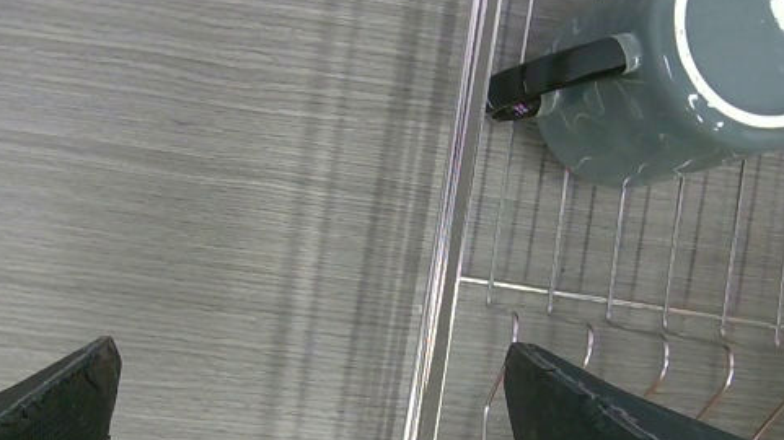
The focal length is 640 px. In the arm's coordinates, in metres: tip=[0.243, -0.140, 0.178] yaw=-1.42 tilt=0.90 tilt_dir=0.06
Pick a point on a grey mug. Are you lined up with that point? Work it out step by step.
Grey mug: pixel (709, 61)
Where the gripper would land if lowered straight down: (281, 323)
Offset right in the picture ≈ 0.137 m
Offset up in the picture ≈ 0.094 m
Picture right, in the arm's axes = (cos(yaw), sin(yaw)) = (cos(-1.42), sin(-1.42)) = (0.150, -0.989)
Picture up, in the arm's axes = (-sin(yaw), cos(yaw)) = (0.989, 0.150)
Move = offset right × picture right + offset up × picture up = 0.137 × (0.150, -0.989) + 0.094 × (0.989, 0.150) = (0.114, -0.121) m
Target = tip + move = (0.243, -0.140) + (0.114, -0.121) = (0.357, -0.261) m
Length of the move = √(0.114² + (-0.121)²) = 0.166 m
Lined up (within 0.02 m)? 0.166 ≥ 0.02, so no
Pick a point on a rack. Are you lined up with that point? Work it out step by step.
Rack: pixel (695, 289)
Where the gripper would land if lowered straight down: (281, 323)
Offset right in the picture ≈ 0.217 m
Offset up in the picture ≈ 0.018 m
Picture right, in the arm's axes = (cos(yaw), sin(yaw)) = (cos(-1.42), sin(-1.42)) = (0.150, -0.989)
Picture up, in the arm's axes = (-sin(yaw), cos(yaw)) = (0.989, 0.150)
Move = offset right × picture right + offset up × picture up = 0.217 × (0.150, -0.989) + 0.018 × (0.989, 0.150) = (0.050, -0.212) m
Target = tip + move = (0.243, -0.140) + (0.050, -0.212) = (0.293, -0.352) m
Length of the move = √(0.050² + (-0.212)²) = 0.218 m
Lined up (within 0.02 m)? 0.218 ≥ 0.02, so no
